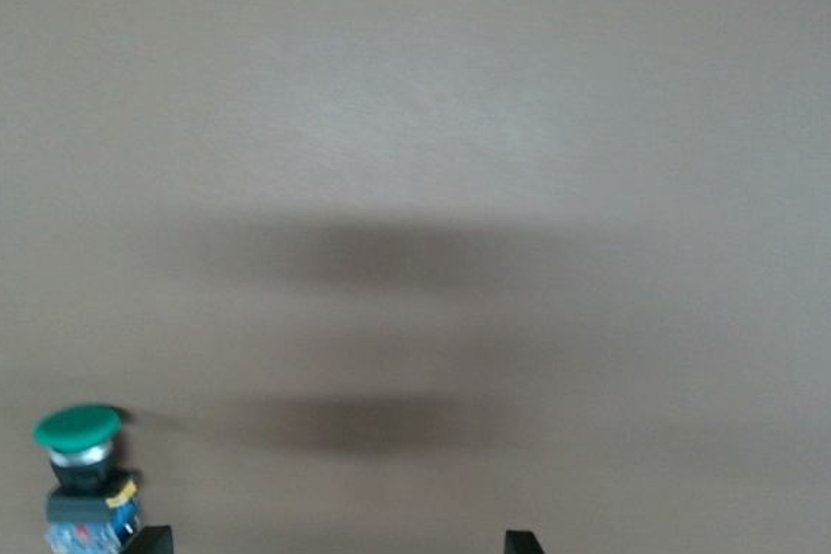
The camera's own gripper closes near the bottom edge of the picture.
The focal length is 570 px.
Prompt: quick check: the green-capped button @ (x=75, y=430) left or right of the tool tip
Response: left

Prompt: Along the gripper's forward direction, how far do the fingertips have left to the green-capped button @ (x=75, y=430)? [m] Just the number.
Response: 0.112

